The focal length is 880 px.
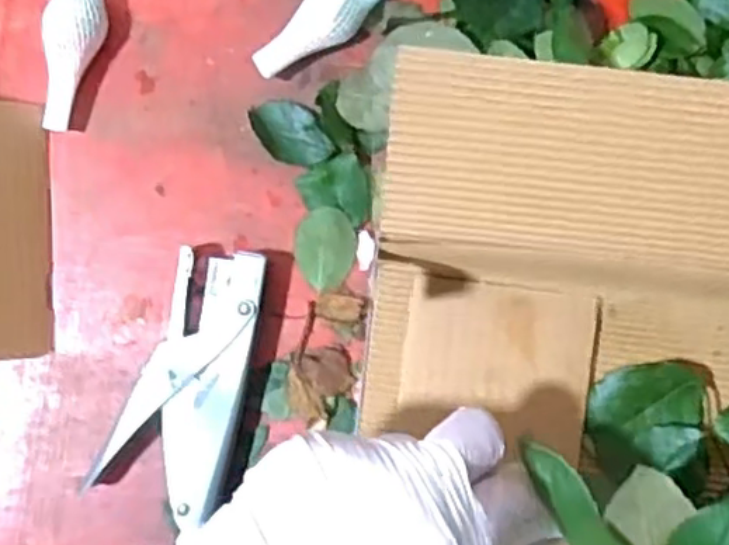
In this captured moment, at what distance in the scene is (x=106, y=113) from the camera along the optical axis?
50.5 centimetres

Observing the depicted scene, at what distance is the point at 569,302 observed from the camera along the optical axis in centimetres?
37.5

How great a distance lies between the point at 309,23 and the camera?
1.587 feet

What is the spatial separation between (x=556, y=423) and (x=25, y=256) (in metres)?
0.302

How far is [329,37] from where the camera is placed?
1.596ft

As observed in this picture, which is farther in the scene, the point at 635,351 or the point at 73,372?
the point at 73,372

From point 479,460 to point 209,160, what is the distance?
0.888 ft

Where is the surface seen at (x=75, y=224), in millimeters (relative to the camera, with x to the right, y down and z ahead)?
(-162, -28, 504)

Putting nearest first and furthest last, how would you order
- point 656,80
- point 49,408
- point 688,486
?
1. point 656,80
2. point 688,486
3. point 49,408

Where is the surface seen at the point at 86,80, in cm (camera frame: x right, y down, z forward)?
(-15.7, -10.8, 50.2)

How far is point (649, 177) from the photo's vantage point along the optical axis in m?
0.302

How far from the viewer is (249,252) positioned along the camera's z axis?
48.4 cm

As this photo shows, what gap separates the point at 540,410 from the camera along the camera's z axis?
0.375 m

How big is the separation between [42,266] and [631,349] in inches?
12.62

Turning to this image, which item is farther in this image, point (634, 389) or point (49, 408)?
point (49, 408)

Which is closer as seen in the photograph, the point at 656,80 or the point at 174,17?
the point at 656,80

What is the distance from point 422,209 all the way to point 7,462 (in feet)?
1.033

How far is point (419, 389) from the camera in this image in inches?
15.02

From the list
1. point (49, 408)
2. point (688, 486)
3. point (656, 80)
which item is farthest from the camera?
point (49, 408)

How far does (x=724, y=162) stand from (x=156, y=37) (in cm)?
33.7

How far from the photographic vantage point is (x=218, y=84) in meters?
0.506

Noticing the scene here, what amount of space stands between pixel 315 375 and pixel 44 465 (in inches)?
6.20

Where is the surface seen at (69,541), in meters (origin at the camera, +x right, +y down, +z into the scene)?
(-0.163, 0.148, 0.503)
